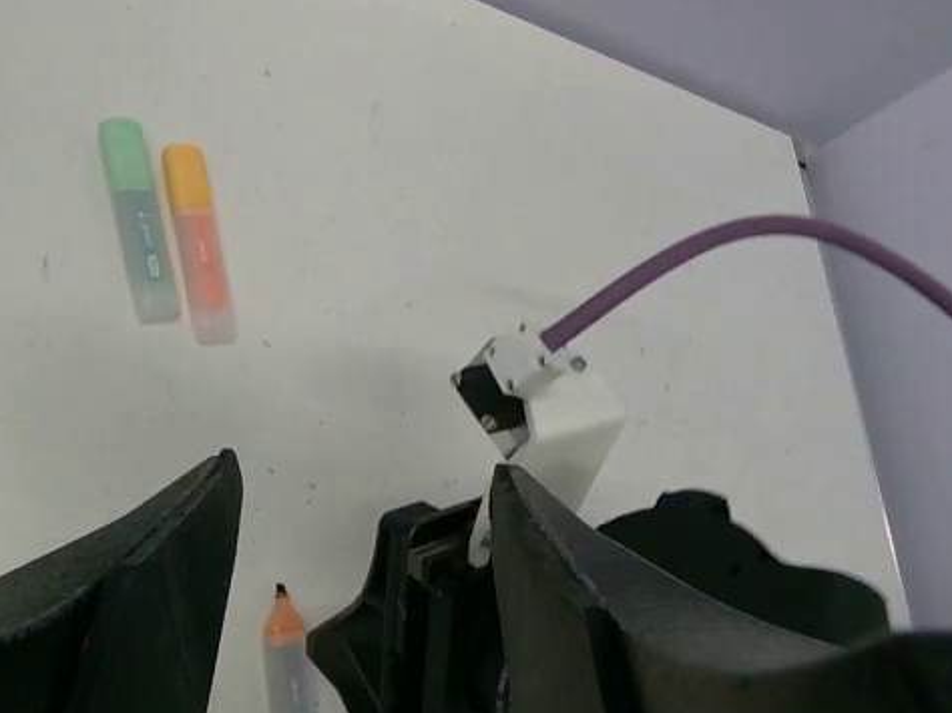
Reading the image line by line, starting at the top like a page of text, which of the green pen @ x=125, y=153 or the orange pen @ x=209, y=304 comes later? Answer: the orange pen
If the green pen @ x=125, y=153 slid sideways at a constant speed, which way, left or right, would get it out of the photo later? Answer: right
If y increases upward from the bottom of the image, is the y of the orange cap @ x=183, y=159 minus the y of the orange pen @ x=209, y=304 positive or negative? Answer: positive
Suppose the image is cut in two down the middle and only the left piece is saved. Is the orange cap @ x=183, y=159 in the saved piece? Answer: yes
